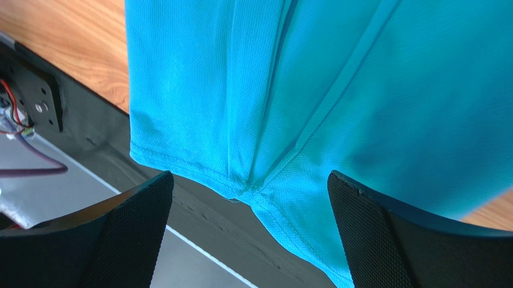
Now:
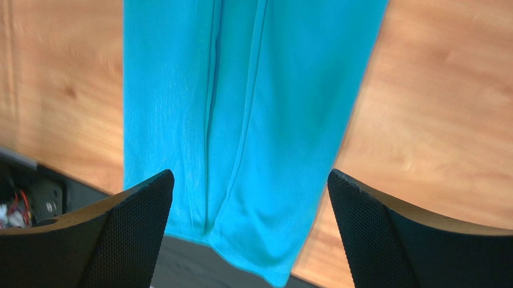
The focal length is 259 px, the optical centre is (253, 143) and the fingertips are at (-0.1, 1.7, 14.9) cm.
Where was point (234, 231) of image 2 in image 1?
[293, 200]
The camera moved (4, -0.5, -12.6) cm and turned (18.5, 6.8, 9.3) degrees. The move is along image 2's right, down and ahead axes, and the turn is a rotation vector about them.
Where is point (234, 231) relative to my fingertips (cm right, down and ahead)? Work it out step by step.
In image 1: (293, 200)
Lens distortion: small
Corrected for the turn = (293, 200) rotated by (-18.5, -6.8, -9.3) degrees = (282, 290)
Parallax in y = 290 - 231 = 59 px
Pixels from centre = 290 - 143 = 147 px
Depth = (focal length * move down - pixels from centre * move ahead) / parallax = (259 * (-0.5) - 147 * (-12.6)) / 59 = (-129.5 - (-1852.2)) / 59 = 1722.7 / 59 = 29.2 cm
Right of the camera = (x - centre x) * depth / focal length = (234 - 253) * 29.2 / 259 = -2.1 cm
Down from the camera = (y - centre y) * depth / focal length = (231 - 143) * 29.2 / 259 = 9.9 cm
From the fingertips = (right, down, depth) - fingertips = (-2.1, 9.9, 29.2) - (-0.1, 1.7, 14.9) = (-2.0, 8.2, 14.3) cm
Between the fingers? no
